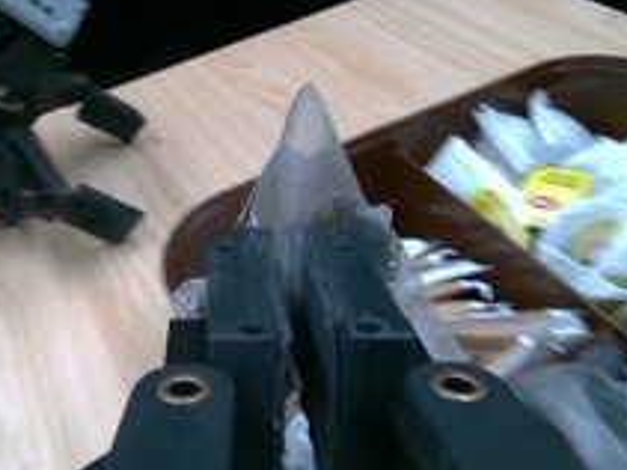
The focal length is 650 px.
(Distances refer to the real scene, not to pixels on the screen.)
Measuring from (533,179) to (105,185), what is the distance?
0.781 feet

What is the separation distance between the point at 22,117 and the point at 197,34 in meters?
0.93

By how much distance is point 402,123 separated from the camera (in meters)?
0.31

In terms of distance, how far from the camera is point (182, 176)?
0.39 metres

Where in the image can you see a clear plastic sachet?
[304, 162]

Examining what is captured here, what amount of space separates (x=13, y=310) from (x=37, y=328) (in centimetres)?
2.1

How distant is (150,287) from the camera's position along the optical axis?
0.32 metres

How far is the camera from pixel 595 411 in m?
0.20

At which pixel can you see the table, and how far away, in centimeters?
[87, 310], 31.0 centimeters

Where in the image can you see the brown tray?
[429,129]

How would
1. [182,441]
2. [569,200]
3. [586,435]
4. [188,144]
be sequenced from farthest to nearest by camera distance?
[188,144]
[569,200]
[586,435]
[182,441]

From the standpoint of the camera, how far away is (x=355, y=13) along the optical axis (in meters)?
0.53

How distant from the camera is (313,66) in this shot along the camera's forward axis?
0.47 metres

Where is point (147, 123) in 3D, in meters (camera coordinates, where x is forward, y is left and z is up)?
(0.406, 0.107, 0.072)

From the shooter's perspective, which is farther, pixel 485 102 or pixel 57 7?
pixel 485 102

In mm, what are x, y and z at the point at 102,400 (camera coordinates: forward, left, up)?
(273, 92, -72)

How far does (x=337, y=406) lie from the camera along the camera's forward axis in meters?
0.08

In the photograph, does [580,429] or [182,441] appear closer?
[182,441]

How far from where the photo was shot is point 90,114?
1.284ft

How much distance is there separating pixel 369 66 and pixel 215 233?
241 mm
